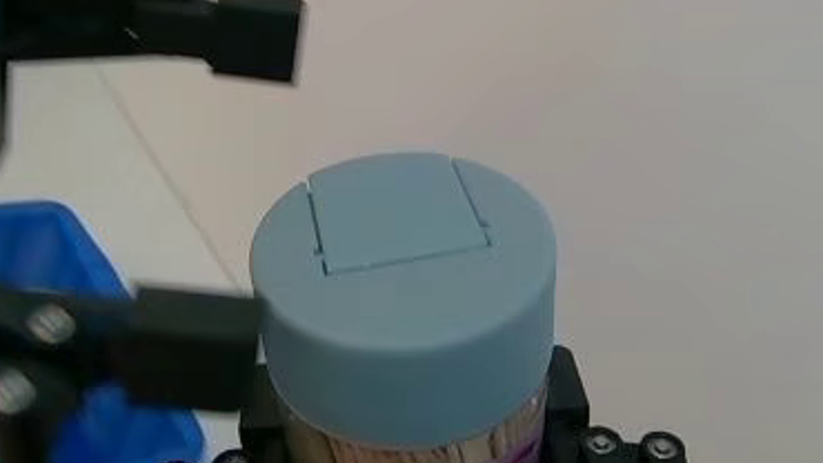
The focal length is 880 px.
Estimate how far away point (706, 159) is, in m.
0.353
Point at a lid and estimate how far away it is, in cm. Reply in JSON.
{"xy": [403, 268], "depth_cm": 12.5}
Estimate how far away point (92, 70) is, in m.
0.718
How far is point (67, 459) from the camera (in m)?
0.420
